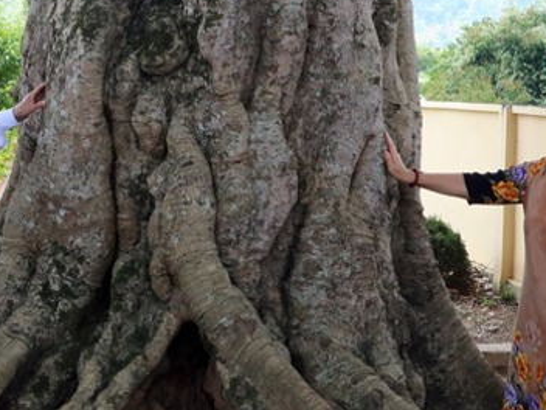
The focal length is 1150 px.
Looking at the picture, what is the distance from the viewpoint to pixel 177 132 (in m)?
4.24

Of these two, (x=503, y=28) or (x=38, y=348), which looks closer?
(x=38, y=348)

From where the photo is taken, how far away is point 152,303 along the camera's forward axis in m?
4.22

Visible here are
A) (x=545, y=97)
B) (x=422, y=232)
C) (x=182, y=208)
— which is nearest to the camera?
(x=182, y=208)

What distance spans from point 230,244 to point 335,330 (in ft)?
1.64

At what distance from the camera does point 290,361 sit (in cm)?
416

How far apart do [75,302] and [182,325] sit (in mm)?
450

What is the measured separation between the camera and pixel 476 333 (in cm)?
873

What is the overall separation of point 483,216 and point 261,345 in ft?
24.8

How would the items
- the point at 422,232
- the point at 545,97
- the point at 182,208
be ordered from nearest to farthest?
the point at 182,208 < the point at 422,232 < the point at 545,97

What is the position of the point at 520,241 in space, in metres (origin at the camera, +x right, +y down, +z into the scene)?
(2.17, 0.32, 10.33)

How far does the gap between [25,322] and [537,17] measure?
19.1m

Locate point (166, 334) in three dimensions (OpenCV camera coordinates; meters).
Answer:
(-0.38, 0.46, 4.11)

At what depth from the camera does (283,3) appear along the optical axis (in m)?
4.39

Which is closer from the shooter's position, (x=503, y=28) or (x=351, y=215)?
(x=351, y=215)

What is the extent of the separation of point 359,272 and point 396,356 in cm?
35

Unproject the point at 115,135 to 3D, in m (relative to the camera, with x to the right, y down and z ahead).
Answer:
(-0.60, -0.26, 4.35)

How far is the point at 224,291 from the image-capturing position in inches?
161

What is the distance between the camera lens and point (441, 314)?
4.86m

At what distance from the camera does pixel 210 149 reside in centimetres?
425

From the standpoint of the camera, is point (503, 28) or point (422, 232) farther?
point (503, 28)

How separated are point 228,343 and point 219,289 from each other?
0.20 meters

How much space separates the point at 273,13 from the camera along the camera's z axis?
4.38 metres
